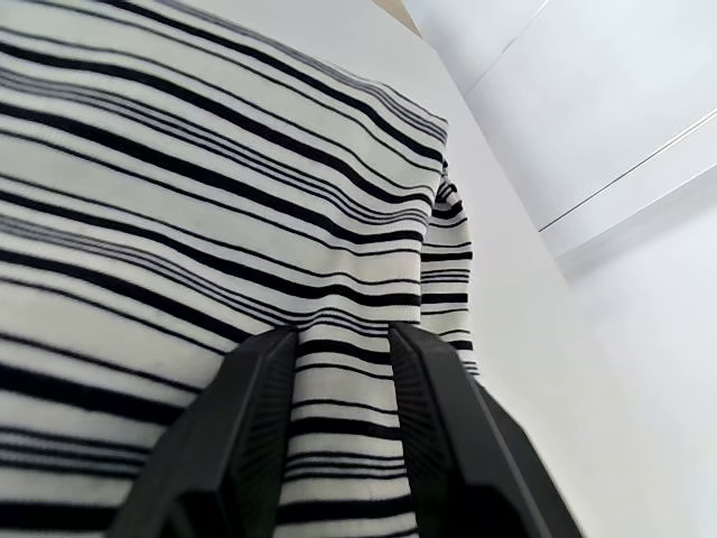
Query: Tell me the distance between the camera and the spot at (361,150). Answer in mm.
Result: 141 millimetres
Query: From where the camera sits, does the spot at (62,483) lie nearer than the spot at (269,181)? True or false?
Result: true
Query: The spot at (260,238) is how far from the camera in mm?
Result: 106 millimetres
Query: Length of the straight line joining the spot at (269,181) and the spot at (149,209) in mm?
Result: 39 millimetres
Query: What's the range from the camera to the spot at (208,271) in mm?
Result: 94 millimetres
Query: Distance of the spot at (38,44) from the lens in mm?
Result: 90 millimetres
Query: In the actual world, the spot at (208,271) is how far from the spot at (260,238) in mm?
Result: 20 millimetres
